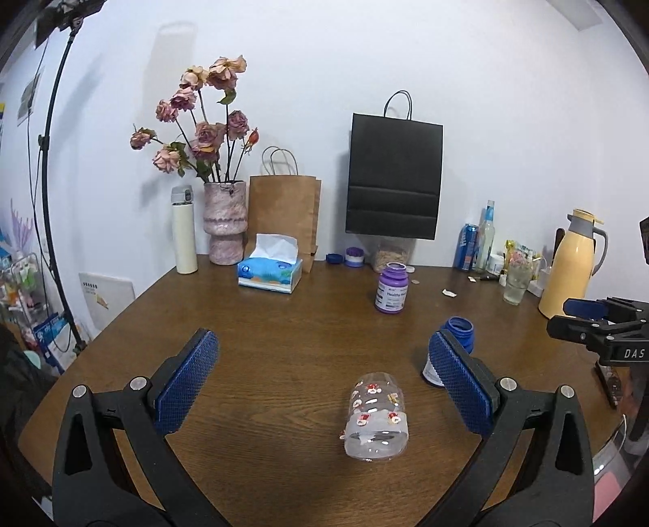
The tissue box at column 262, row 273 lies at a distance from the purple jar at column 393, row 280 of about 0.28 m.
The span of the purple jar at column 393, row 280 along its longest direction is 0.11 m.
